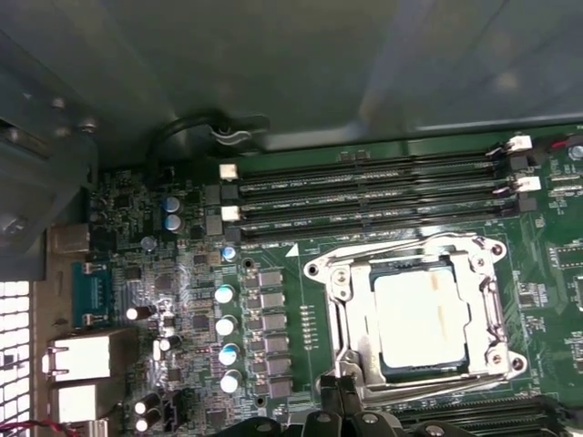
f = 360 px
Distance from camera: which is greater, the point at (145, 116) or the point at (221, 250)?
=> point at (221, 250)
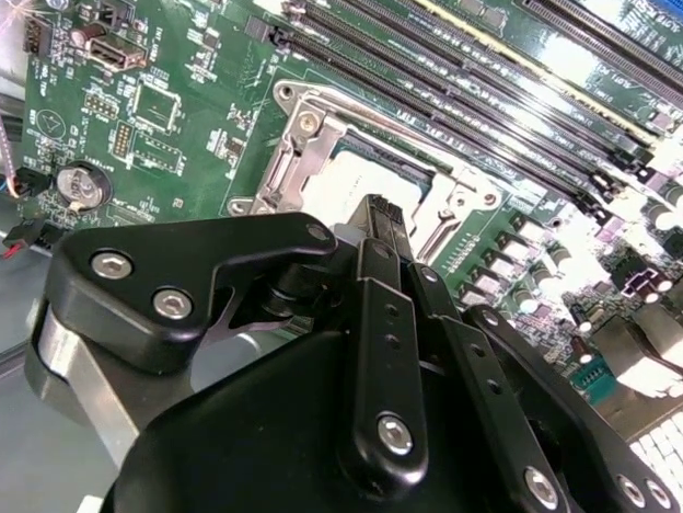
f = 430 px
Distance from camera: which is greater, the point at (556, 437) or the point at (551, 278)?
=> point at (551, 278)
